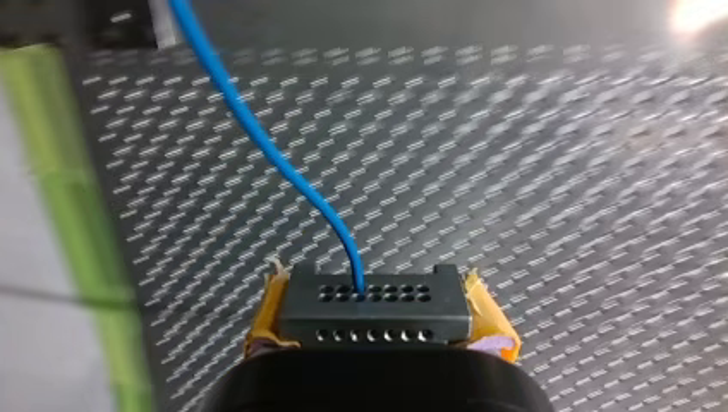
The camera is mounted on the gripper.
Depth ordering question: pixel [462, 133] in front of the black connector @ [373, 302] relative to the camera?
nope
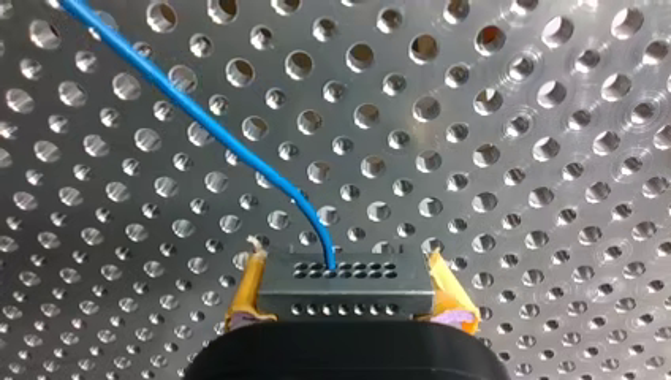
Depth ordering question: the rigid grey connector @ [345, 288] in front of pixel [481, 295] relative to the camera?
yep
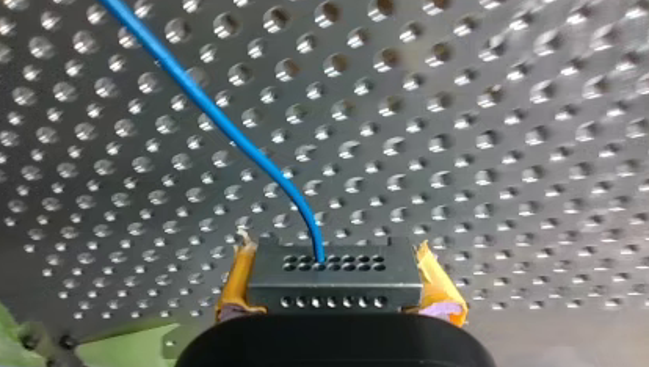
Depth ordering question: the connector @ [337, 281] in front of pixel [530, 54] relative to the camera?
yep
